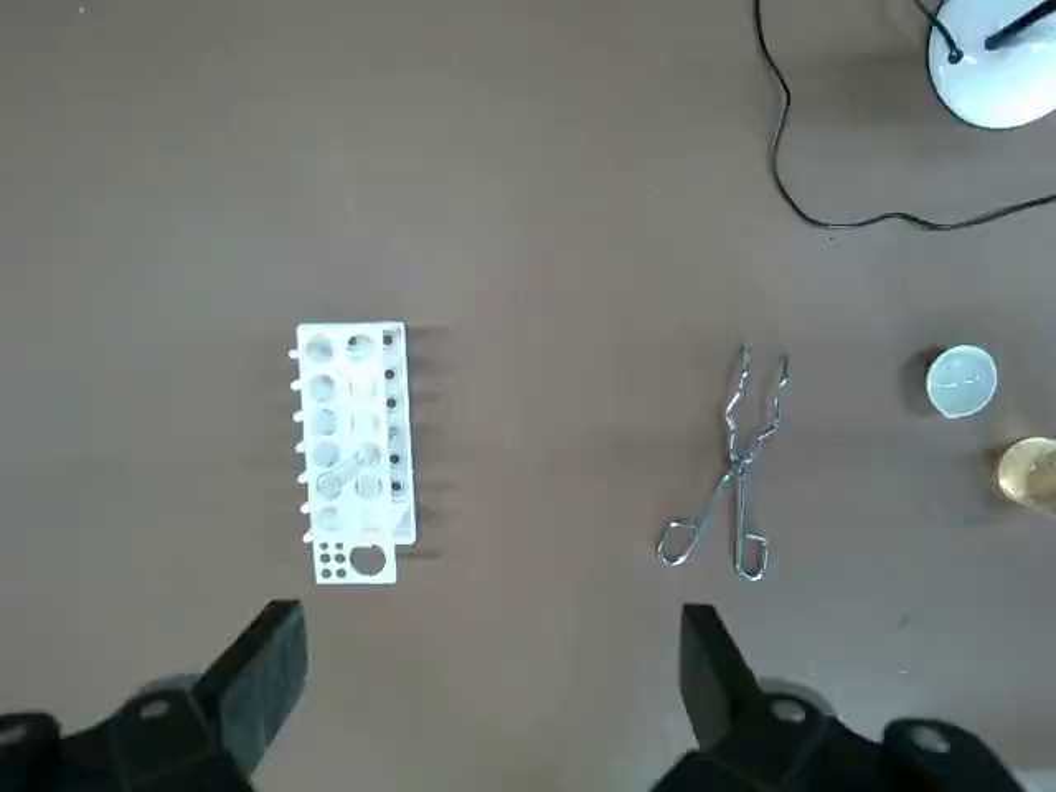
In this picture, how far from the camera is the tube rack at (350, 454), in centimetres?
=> 53.9
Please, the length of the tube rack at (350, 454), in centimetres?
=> 22.0
